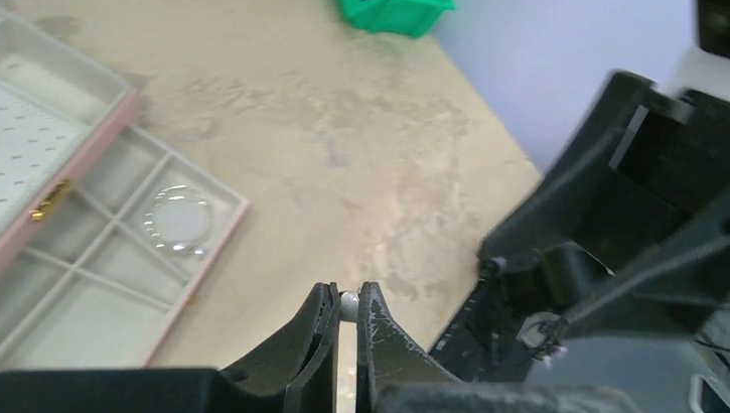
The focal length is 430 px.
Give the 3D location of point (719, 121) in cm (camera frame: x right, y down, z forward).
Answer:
(16.3, -3.9, 19.4)

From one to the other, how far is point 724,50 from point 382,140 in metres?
0.432

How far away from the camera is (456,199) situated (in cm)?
63.6

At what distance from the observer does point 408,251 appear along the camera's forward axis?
0.552m

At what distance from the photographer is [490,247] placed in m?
0.221

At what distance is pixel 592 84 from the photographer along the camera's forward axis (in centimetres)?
67.6

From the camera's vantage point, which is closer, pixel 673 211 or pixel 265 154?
pixel 673 211

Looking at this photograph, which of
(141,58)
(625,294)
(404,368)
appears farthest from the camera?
(141,58)

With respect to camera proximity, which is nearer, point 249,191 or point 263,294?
point 263,294

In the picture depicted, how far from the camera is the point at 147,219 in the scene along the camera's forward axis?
40.6cm

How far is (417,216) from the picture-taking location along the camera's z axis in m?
0.584

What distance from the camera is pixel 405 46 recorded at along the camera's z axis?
72.1 centimetres

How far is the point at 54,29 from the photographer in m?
0.439

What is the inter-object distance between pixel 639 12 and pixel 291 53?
0.483 metres

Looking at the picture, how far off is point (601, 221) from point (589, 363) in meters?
0.492

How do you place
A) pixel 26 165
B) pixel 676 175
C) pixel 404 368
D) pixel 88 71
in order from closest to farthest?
pixel 404 368 → pixel 676 175 → pixel 26 165 → pixel 88 71

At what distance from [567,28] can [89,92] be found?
641 mm

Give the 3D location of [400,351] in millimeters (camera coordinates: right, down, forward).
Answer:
(7, 29, 85)

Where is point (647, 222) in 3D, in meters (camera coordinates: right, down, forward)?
(0.147, 0.008, 0.221)

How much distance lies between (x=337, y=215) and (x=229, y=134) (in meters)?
0.153

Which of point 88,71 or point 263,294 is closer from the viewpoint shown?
point 88,71

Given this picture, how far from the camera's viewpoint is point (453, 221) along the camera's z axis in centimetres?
61.5

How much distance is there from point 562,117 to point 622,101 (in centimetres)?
55.9
